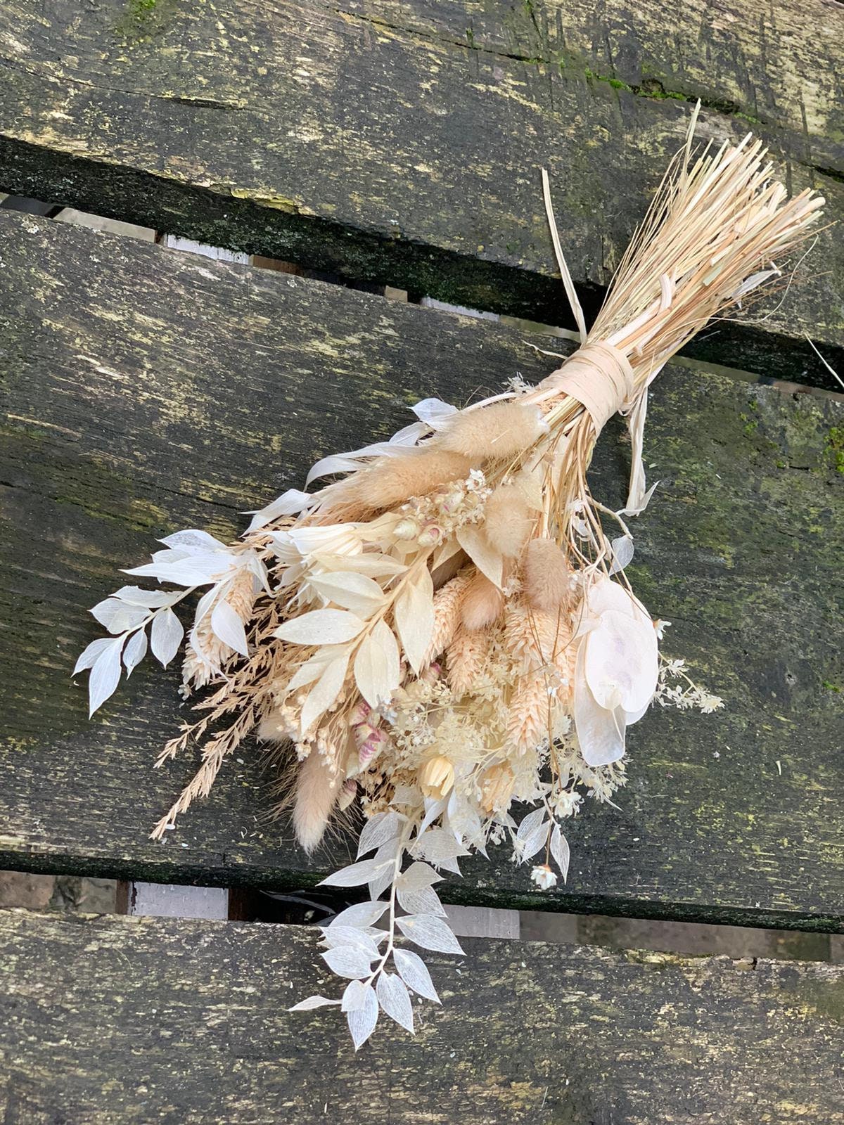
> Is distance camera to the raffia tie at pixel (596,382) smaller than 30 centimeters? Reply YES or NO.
NO.
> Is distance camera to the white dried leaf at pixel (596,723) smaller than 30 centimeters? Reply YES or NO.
NO.
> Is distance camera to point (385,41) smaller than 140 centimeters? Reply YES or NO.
YES.
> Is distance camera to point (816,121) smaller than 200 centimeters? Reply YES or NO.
YES.
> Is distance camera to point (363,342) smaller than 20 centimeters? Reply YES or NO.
NO.
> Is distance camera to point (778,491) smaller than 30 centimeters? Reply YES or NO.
NO.
